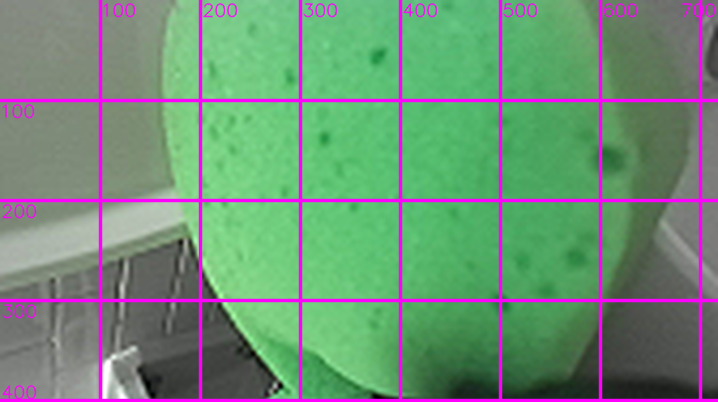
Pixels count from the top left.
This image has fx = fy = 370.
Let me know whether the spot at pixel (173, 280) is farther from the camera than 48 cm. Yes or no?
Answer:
Yes
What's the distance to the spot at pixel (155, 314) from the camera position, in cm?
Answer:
Estimated at 63.3 cm.
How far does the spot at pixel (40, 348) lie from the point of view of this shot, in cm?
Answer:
Its depth is about 53.0 cm.
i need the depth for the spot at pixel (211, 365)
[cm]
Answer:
76.1 cm from the camera.
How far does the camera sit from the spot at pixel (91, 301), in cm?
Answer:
It's roughly 53.6 cm from the lens.
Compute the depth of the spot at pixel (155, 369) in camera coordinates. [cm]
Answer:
66.4 cm from the camera.
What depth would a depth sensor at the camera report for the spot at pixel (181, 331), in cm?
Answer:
70.3 cm, roughly.
